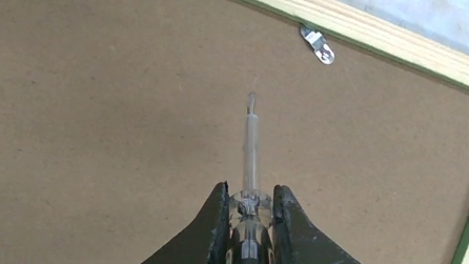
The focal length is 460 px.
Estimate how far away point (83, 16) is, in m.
0.21
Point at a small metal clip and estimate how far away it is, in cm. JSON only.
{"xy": [310, 34], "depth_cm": 23.3}
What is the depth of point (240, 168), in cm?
23.8
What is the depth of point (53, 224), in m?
0.23
